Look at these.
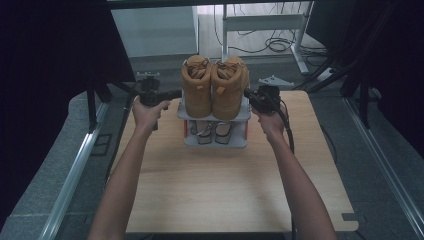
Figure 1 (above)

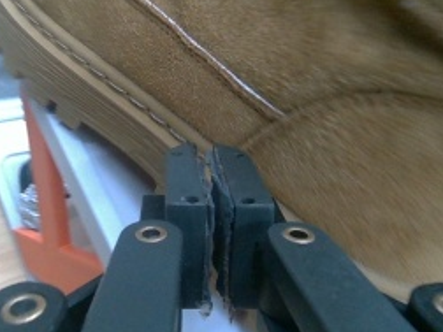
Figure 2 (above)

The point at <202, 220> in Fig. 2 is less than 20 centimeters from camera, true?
Yes.

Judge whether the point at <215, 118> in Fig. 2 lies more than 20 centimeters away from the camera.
No.

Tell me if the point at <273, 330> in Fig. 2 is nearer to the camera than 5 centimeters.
No.

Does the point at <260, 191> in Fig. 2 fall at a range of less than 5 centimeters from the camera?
No.

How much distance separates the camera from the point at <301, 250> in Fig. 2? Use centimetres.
7.2

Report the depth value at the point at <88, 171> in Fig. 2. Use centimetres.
14.5

